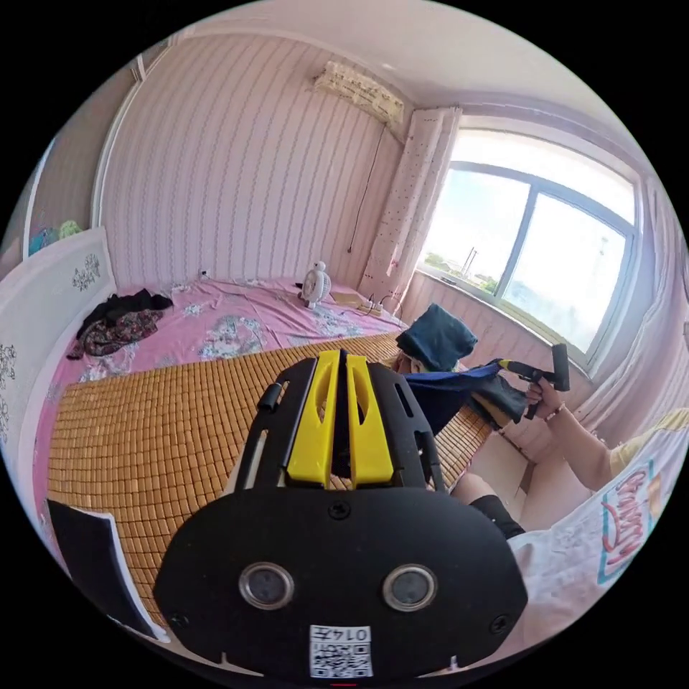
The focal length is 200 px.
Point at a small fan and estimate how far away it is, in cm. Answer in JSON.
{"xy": [316, 283], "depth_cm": 120.0}
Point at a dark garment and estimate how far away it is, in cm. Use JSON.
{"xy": [436, 338], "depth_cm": 74.6}
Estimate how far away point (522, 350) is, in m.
1.164
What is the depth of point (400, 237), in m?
1.759
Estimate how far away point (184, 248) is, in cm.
110.0
